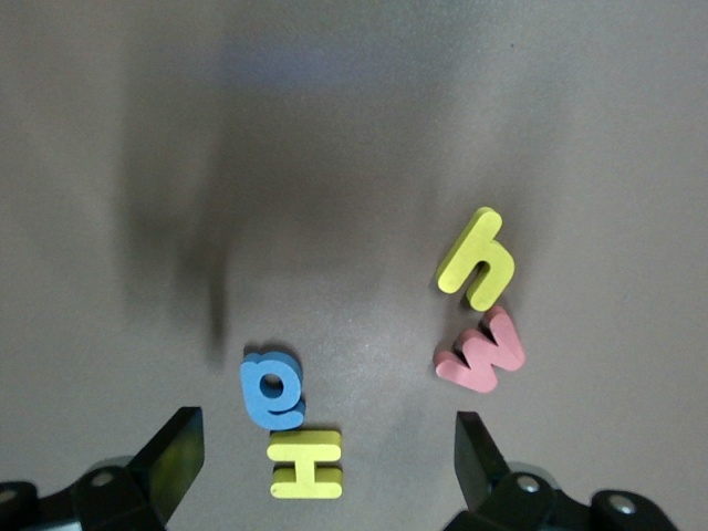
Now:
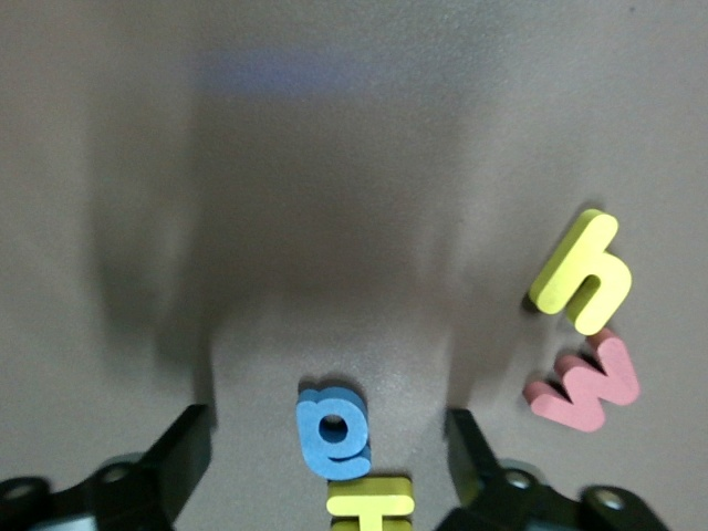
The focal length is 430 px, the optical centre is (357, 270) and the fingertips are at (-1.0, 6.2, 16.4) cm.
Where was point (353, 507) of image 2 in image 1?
[289, 453]
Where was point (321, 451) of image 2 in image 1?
[261, 405]
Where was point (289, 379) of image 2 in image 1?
[236, 344]
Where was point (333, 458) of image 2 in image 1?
[271, 411]
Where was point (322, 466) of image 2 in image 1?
[263, 418]
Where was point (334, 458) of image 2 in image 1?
[273, 411]
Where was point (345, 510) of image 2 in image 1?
[283, 456]
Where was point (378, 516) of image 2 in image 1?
[311, 461]
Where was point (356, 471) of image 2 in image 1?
[291, 423]
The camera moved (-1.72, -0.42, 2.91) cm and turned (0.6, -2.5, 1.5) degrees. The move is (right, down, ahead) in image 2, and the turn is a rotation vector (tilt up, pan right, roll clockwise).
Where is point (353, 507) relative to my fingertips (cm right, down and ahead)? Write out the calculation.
Match in image 1: (289, 453)
Lens distortion: small
With the camera's turn undone = (289, 453) rotated by (-0.6, 2.5, -1.5) degrees = (313, 459)
Disparity in y = 459 - 507 = -48 px
Pixels from centre = 459 - 270 = 189 px
Depth = (focal length · move down - pixels from centre · move ahead) / disparity = (430 · (-0.42) - 189 · 2.91) / (-48) = (-180.6 - 549.99) / (-48) = -730.59 / (-48) = 15.2 cm
Right of the camera = (x - centre x) · depth / focal length = (353 - 357) · 15.2 / 430 = -0.1 cm
Down from the camera = (y - centre y) · depth / focal length = (507 - 270) · 15.2 / 430 = 8.4 cm
Offset = (right, down, depth) - fingertips = (-0.1, 8.4, 15.2) - (-1.0, 6.2, 16.4) = (0.9, 2.2, -1.2) cm
Is that point where the fingertips would close? no
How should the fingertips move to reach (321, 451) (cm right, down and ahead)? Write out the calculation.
Match in image 1: (261, 405)
Lens distortion: small
With the camera's turn undone = (261, 405) rotated by (-0.6, 2.5, -1.5) degrees = (284, 411)
Disparity in y = 411 - 451 = -40 px
Pixels from centre = 411 - 270 = 141 px
Depth = (focal length · move down - pixels from centre · move ahead) / disparity = (430 · (-0.42) - 141 · 2.91) / (-40) = (-180.6 - 410.31) / (-40) = -590.91 / (-40) = 14.8 cm
Right of the camera = (x - centre x) · depth / focal length = (321 - 357) · 14.8 / 430 = -1.2 cm
Down from the camera = (y - centre y) · depth / focal length = (451 - 270) · 14.8 / 430 = 6.2 cm
Offset = (right, down, depth) - fingertips = (-1.2, 6.2, 14.8) - (-1.0, 6.2, 16.4) = (-0.2, 0.0, -1.6) cm
Is that point where the fingertips would close? yes
